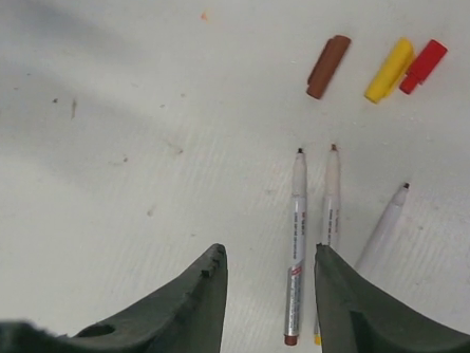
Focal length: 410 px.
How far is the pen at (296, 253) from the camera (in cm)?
27.8
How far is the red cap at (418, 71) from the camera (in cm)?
23.9
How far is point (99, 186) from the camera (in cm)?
30.3
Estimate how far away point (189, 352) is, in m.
0.082
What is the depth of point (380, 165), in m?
0.269
